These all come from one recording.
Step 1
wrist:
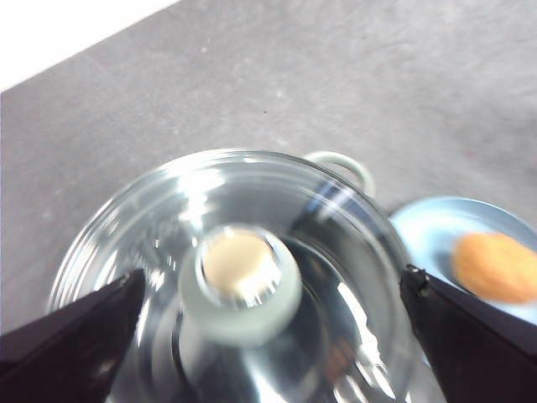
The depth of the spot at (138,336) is 29 centimetres.
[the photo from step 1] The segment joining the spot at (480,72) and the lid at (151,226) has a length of 54 centimetres.
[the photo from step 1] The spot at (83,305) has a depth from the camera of 10 centimetres.
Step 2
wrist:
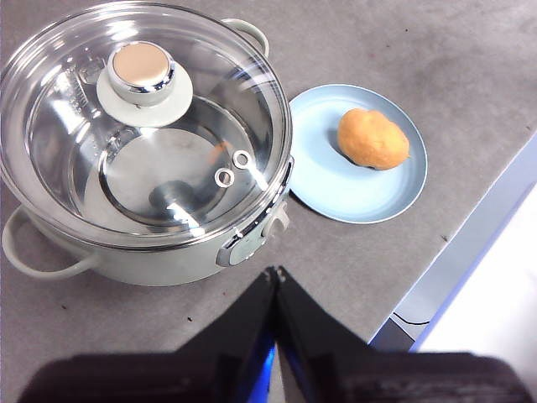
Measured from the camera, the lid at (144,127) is 29 centimetres away.
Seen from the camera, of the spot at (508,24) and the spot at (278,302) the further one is the spot at (508,24).
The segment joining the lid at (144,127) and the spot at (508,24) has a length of 66 centimetres.
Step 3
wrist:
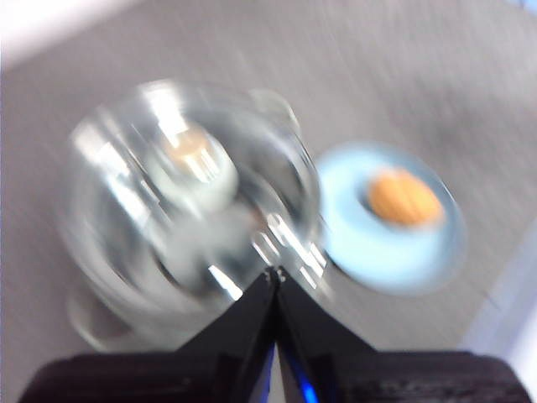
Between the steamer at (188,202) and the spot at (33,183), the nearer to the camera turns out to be the steamer at (188,202).
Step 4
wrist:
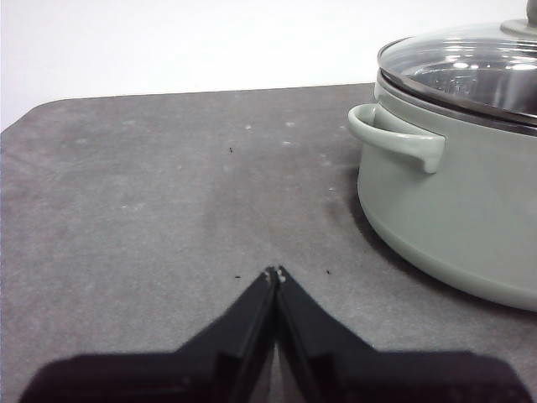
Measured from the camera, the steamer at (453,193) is 24 centimetres away.
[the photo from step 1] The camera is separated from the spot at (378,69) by 58 centimetres.
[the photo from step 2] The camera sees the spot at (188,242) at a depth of 29 centimetres.
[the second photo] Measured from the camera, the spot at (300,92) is 53 centimetres away.
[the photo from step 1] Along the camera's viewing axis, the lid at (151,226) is 28 centimetres out.
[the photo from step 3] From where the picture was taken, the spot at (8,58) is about 66 centimetres away.
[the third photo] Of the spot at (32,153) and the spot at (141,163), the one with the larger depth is the spot at (32,153).
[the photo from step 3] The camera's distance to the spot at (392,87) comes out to 66 centimetres.
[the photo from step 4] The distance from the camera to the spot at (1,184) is 44 centimetres.
